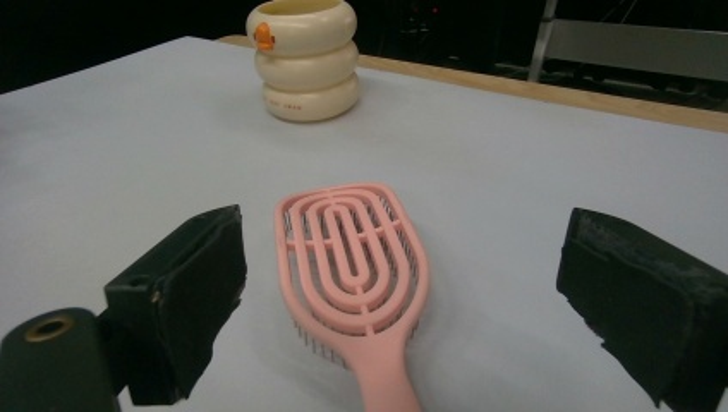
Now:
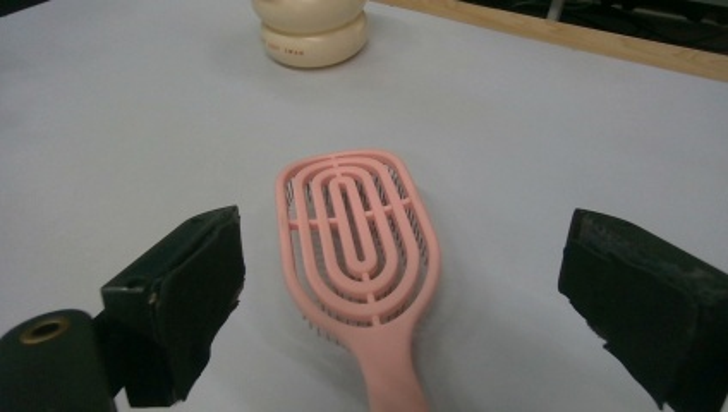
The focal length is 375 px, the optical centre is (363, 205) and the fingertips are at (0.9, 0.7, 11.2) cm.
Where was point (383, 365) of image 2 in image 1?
[377, 372]
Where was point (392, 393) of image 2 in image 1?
[387, 399]
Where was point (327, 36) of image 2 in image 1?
[322, 93]
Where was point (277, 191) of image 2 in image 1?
[275, 217]
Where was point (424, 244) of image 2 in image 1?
[415, 262]
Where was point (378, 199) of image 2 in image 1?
[370, 223]
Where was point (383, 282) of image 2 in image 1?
[376, 295]
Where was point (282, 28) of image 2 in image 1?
[282, 86]
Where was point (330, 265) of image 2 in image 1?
[325, 280]
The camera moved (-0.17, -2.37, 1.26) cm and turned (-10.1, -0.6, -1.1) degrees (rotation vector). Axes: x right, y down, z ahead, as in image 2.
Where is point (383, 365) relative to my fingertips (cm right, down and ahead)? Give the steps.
Match in image 1: (377, 372)
Lens distortion: small
Without the rotation = (377, 372) rotated by (10.1, 0.6, 1.1) degrees = (378, 298)
Parallax in y = 298 − 365 = -67 px
Pixels from centre = 298 − 205 = 93 px
Depth = (focal length × move down − pixels from centre × move ahead) / parallax = (375 × (-2.37) − 93 × 1.26) / (-67) = (-888.75 − 117.18) / (-67) = -1005.93 / (-67) = 15.0 cm
Right of the camera = (x − centre x) × depth / focal length = (383 − 363) × 15.0 / 375 = 0.8 cm
Down from the camera = (y − centre y) × depth / focal length = (365 − 205) × 15.0 / 375 = 6.4 cm
Offset = (right, down, depth) − fingertips = (0.8, 6.4, 15.0) − (0.9, 0.7, 11.2) = (-0.1, 5.7, 3.8) cm
Between the fingers? no
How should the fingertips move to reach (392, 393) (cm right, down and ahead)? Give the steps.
Match in image 1: (387, 399)
Lens distortion: small
Without the rotation = (387, 399) rotated by (10.1, 0.6, 1.1) degrees = (386, 322)
Parallax in y = 322 − 393 = -71 px
Pixels from centre = 322 − 205 = 117 px
Depth = (focal length × move down − pixels from centre × move ahead) / parallax = (375 × (-2.37) − 117 × 1.26) / (-71) = (-888.75 − 147.42) / (-71) = -1036.17 / (-71) = 14.6 cm
Right of the camera = (x − centre x) × depth / focal length = (392 − 363) × 14.6 / 375 = 1.1 cm
Down from the camera = (y − centre y) × depth / focal length = (393 − 205) × 14.6 / 375 = 7.3 cm
Offset = (right, down, depth) − fingertips = (1.1, 7.3, 14.6) − (0.9, 0.7, 11.2) = (0.2, 6.6, 3.4) cm
Between the fingers? no
